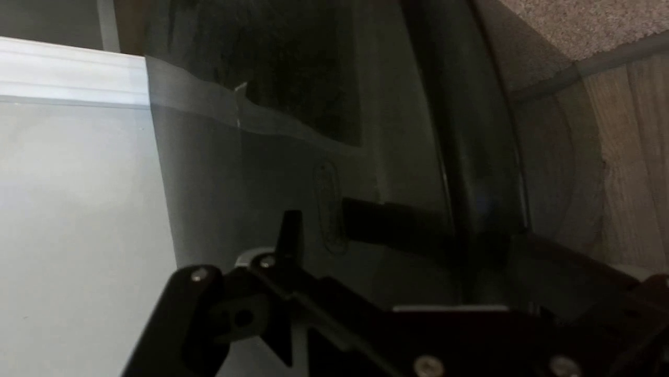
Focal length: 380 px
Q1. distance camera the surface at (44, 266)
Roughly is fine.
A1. 35 cm.

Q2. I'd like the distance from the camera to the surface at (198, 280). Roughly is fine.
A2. 10 cm.

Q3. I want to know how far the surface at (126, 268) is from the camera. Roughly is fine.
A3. 39 cm.

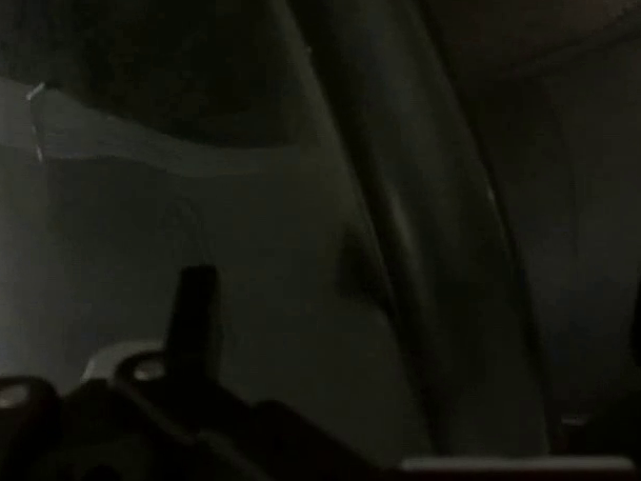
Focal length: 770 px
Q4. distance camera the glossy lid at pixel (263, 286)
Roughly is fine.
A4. 19 cm.

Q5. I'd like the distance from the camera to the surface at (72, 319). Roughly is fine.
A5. 26 cm.

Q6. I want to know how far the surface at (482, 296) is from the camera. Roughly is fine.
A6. 17 cm.

